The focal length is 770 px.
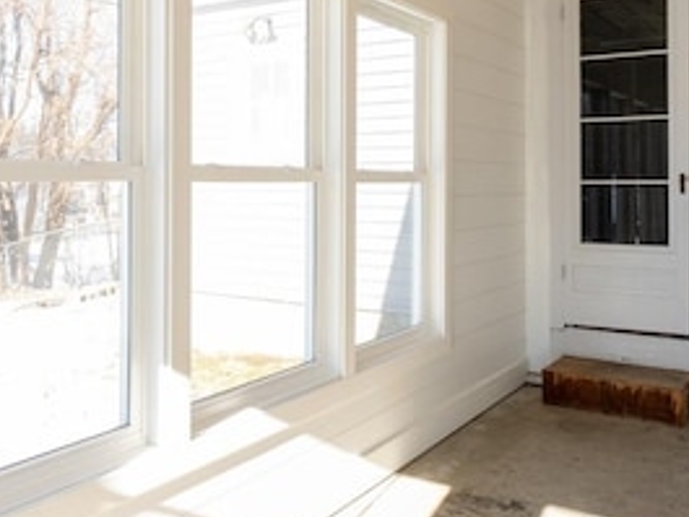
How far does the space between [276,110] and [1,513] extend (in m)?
1.62

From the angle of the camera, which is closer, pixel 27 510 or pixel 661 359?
pixel 27 510

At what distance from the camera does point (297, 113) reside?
2973 mm

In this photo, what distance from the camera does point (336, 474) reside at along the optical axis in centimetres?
310

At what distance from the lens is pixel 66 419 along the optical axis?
7.03 ft

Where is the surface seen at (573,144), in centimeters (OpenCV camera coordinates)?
(144, -73, 469)

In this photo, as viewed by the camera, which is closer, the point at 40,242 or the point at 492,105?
the point at 40,242

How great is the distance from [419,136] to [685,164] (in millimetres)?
1720

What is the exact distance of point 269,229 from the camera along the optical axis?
9.46 ft

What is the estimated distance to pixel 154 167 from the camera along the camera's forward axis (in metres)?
2.23

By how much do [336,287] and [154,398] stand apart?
0.97 meters

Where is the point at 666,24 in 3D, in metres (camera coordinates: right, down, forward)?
(1.92, -1.39, 4.32)

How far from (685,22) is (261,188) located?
115 inches

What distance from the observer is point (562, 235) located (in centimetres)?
476

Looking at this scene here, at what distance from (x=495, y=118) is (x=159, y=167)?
258 centimetres

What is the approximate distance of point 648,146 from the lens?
449 cm

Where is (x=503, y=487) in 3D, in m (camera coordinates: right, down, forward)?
(0.68, 0.94, 3.36)

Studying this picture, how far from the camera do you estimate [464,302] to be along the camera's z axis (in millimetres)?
4085

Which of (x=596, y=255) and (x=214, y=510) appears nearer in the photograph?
(x=214, y=510)

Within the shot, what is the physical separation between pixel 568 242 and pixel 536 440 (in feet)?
4.53

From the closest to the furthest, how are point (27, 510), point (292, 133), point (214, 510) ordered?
point (27, 510)
point (214, 510)
point (292, 133)

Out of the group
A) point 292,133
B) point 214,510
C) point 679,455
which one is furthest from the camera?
point 679,455

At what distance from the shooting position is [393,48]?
11.8 ft
